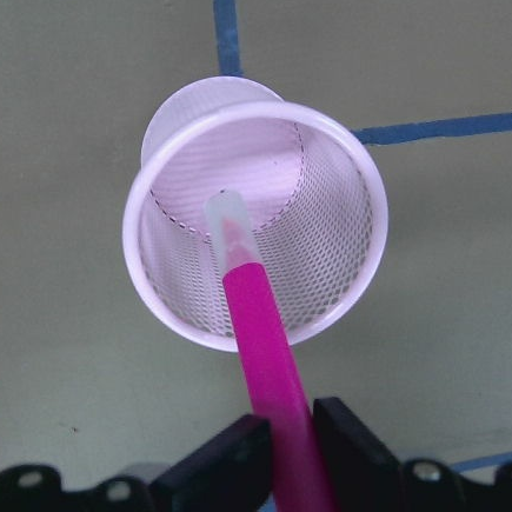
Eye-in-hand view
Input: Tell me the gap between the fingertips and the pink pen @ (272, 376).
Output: 0.7 inches
